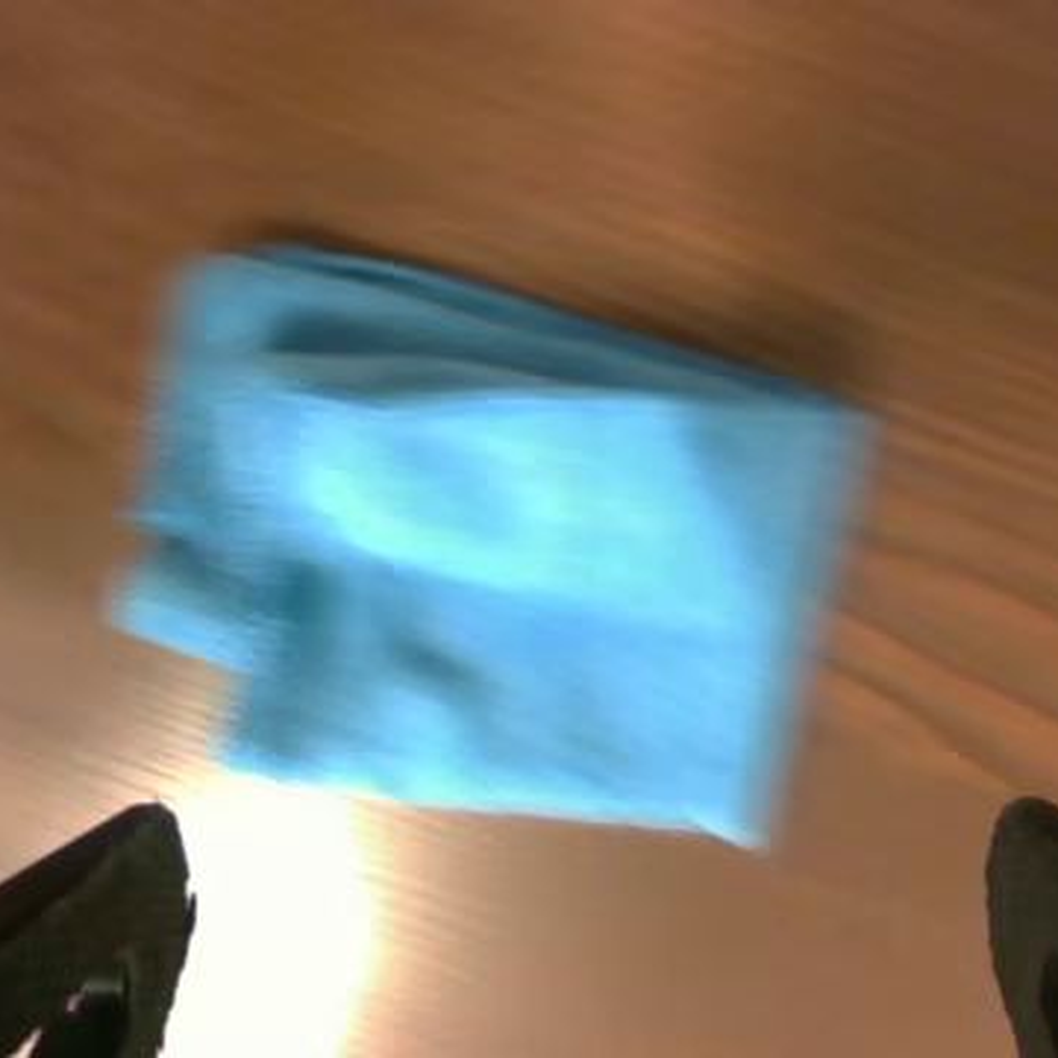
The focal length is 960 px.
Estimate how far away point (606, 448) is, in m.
0.212
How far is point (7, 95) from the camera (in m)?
0.245
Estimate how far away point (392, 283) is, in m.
0.245
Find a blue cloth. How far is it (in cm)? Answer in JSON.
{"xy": [495, 512], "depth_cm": 21.8}
